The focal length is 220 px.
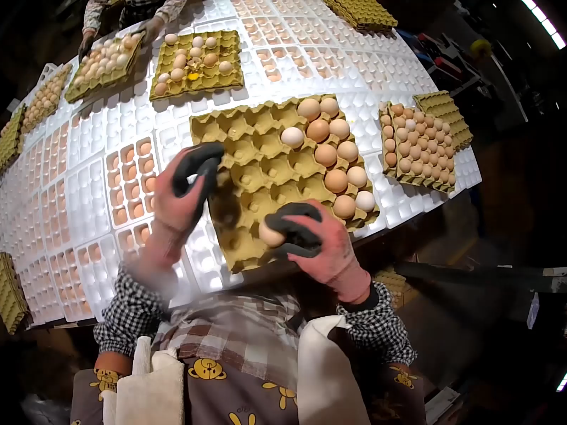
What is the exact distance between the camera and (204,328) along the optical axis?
0.242 metres

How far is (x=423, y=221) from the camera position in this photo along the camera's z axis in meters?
1.479

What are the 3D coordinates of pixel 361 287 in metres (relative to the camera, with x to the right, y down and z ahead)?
(0.108, 0.103, 0.272)

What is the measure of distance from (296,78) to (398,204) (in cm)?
53.0

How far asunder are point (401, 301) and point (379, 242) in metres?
0.551

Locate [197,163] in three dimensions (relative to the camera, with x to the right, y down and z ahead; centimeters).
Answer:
(-10.1, -5.8, 23.7)

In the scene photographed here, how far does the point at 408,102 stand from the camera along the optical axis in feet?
2.354

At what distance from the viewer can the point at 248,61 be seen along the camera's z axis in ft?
1.969

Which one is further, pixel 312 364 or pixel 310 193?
pixel 310 193

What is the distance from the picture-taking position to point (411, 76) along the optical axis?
0.754 metres

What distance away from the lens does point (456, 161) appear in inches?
29.14

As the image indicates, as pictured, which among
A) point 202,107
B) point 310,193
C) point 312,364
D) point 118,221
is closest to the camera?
point 312,364

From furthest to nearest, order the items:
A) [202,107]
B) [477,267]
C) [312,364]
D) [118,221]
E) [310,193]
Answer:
1. [477,267]
2. [202,107]
3. [118,221]
4. [310,193]
5. [312,364]

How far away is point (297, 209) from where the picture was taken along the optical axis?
0.291 metres

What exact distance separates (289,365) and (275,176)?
30.6cm

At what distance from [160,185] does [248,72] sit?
1.873 ft

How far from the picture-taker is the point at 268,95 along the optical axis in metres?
0.590

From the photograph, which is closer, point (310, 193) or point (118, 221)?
point (310, 193)

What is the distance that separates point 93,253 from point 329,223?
0.641m

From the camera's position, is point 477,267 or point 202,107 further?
point 477,267

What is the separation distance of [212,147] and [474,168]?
1.158 meters

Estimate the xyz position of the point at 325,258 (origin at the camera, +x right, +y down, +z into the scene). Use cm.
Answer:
(5.1, 5.7, 26.1)

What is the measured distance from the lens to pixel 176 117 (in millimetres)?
530
